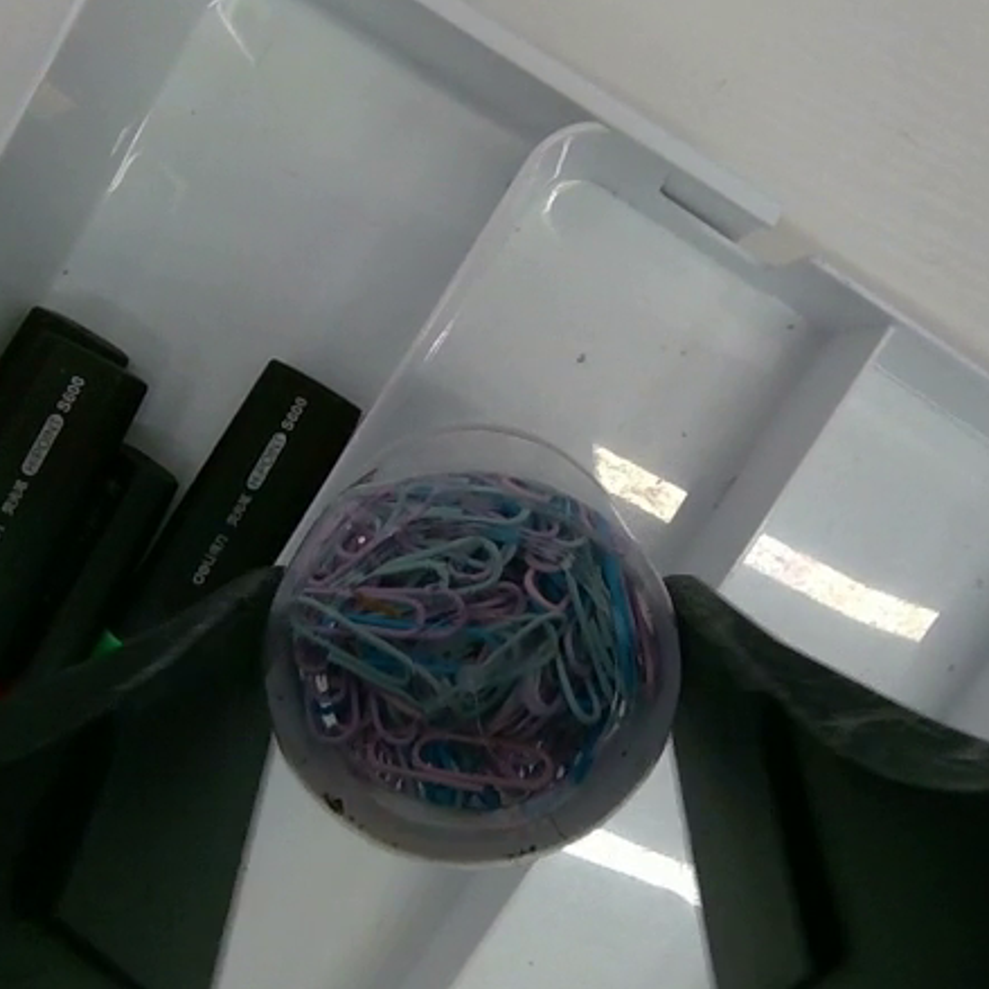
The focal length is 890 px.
* **the blue highlighter near [41, 321] left-right relation to gripper:** left
* **the blue highlighter near [41, 321] distance along gripper axis (inches):** 3
